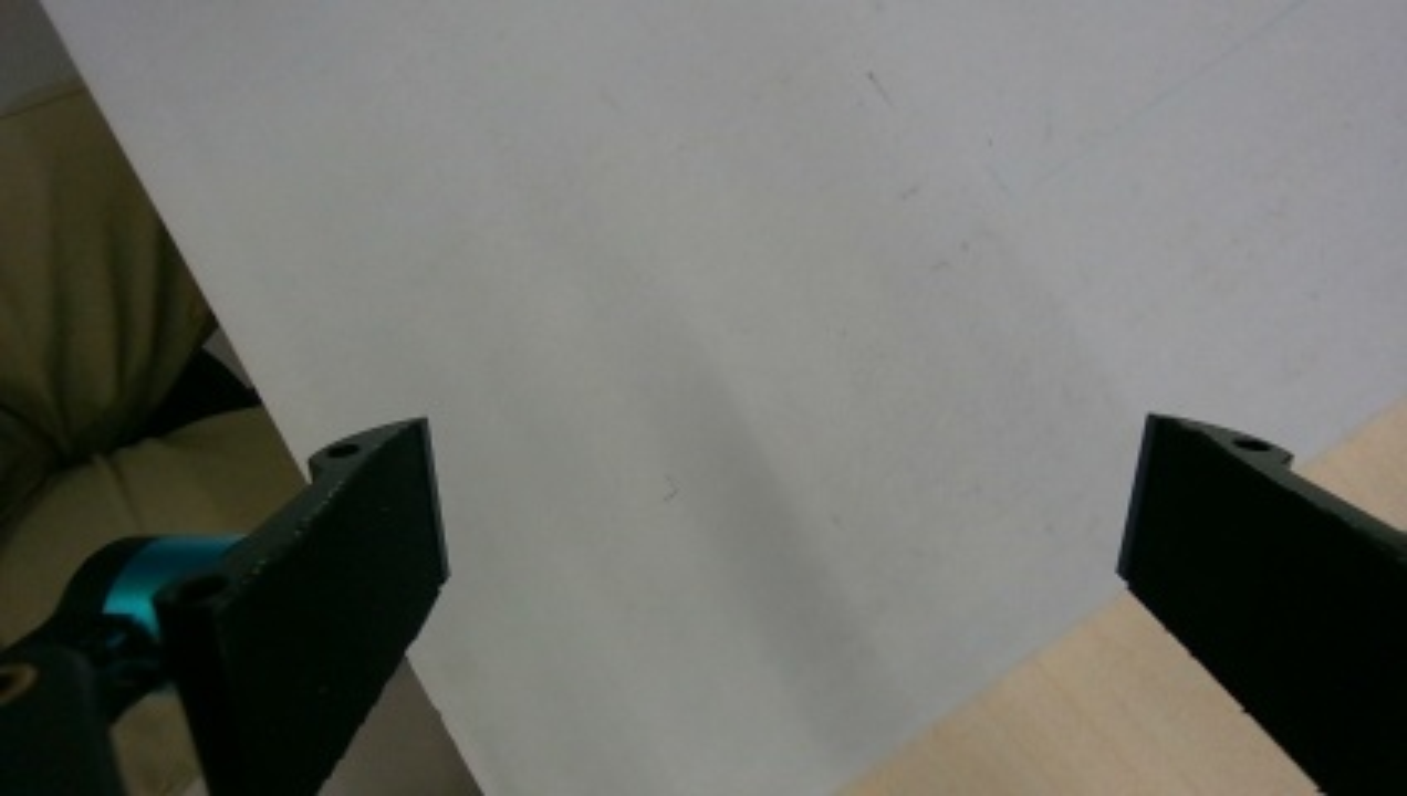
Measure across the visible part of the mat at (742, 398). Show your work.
True span ≈ 37.0 cm
Edges: (263, 398), (1392, 398)
Span in pixels = 1392 - 263 = 1129 px
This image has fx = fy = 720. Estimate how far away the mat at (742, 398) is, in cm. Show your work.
Distance = focal length · true span / span in pixels = 720 · 37.0 / 1129 = 23.6 cm
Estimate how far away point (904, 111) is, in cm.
25.0
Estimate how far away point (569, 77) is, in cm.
25.7
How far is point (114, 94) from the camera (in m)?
0.264
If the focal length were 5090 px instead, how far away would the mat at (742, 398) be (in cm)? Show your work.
Distance = focal length · true span / span in pixels = 5090 · 37.0 / 1129 = 166.8 cm
